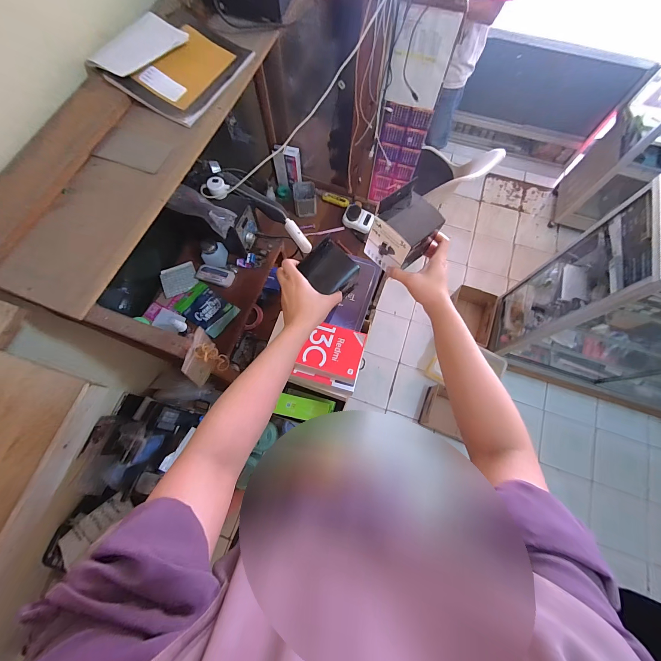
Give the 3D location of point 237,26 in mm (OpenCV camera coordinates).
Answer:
(-183, -597, 585)

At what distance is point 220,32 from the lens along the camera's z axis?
58.7 cm

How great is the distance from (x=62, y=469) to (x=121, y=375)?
63.7cm

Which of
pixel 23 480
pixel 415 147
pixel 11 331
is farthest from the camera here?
pixel 415 147

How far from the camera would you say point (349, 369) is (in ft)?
1.820

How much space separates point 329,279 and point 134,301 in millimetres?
608

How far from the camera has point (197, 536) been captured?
0.243m

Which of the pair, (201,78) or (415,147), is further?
(415,147)

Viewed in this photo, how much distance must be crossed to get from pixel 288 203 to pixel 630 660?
146.6cm

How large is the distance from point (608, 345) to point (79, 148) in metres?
2.198

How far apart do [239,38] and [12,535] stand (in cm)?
86.2

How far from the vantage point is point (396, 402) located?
2026mm

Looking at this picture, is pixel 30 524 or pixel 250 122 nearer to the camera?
pixel 30 524

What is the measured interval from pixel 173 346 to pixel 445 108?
2.392 meters

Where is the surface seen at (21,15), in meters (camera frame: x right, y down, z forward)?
(-0.508, -0.519, 0.491)

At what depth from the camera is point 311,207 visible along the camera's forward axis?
1.280 metres

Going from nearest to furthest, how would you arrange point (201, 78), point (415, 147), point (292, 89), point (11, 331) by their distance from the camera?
point (11, 331) < point (201, 78) < point (415, 147) < point (292, 89)

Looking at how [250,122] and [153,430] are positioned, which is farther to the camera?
[250,122]

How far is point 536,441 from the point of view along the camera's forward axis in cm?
196.6

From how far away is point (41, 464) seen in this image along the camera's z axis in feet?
1.159

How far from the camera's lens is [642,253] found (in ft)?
3.339

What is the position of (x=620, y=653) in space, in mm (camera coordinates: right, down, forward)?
(174, 195, 179)

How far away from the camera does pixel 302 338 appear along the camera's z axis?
1.451ft
